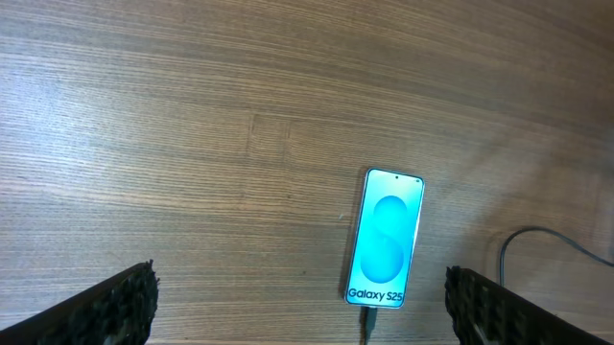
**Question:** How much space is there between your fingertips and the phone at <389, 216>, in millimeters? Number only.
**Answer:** 256

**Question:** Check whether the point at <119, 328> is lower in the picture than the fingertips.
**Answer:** yes

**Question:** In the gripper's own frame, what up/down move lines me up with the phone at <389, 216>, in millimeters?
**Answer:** down by 116

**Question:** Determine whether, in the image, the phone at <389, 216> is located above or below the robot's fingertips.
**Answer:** above

